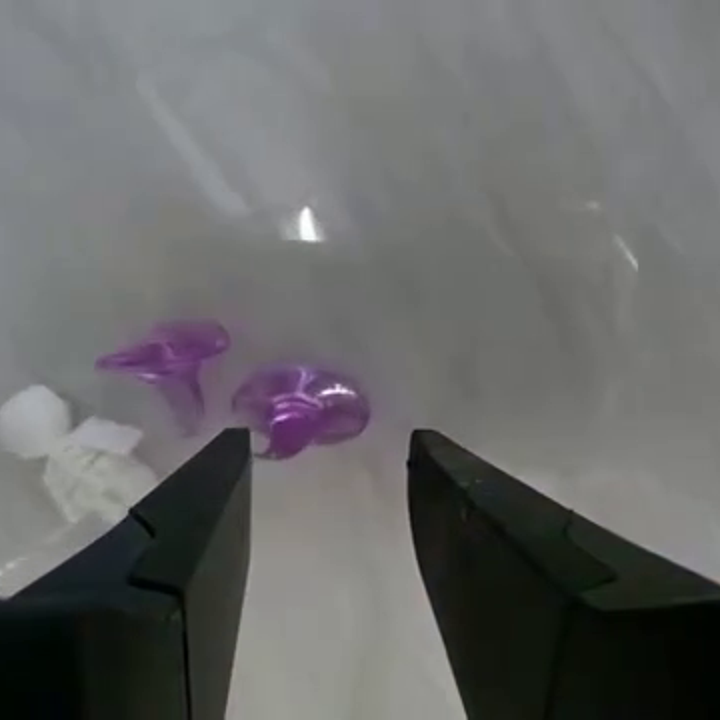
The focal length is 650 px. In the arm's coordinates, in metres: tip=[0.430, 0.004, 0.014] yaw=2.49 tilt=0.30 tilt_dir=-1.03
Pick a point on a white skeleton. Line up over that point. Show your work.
White skeleton: at (79, 459)
Spot straight below the gripper: (356, 447)
Error right in the image ≈ -0.050 m
Error up in the image ≈ -0.004 m
Image right, in the arm's axes = (cos(yaw), sin(yaw)) = (cos(2.49), sin(2.49)) = (-0.795, 0.606)
Image up, in the arm's axes = (-sin(yaw), cos(yaw)) = (-0.606, -0.795)
Move = error right · image right + error up · image up = -0.050 · (-0.795, 0.606) + (-0.004) · (-0.606, -0.795) = (0.042, -0.027) m
Goal = tip + move = (0.430, 0.004) + (0.042, -0.027) = (0.472, -0.023) m
Distance to move = √(0.042² + (-0.027)²) = 0.050 m
Lined up before moving (within 0.02 m)? 0.050 ≥ 0.02, so no
